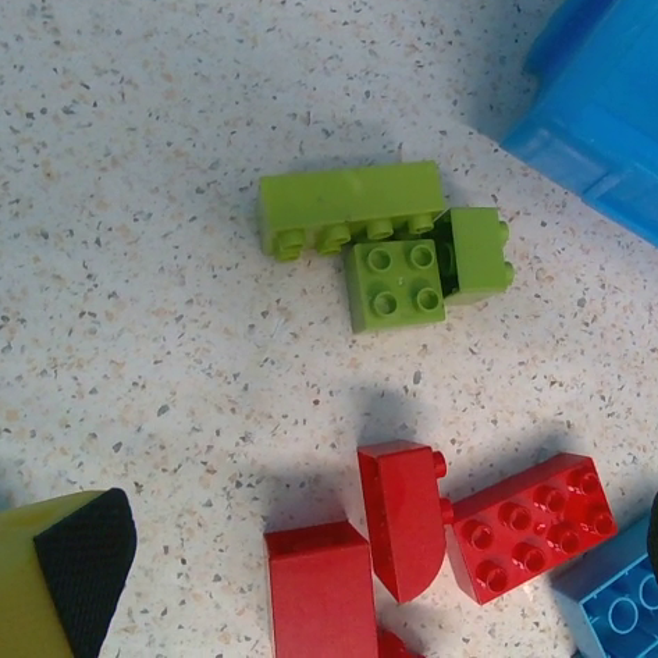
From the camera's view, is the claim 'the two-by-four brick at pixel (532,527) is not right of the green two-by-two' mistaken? yes
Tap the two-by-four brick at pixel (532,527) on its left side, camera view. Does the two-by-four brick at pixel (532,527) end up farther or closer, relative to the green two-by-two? farther
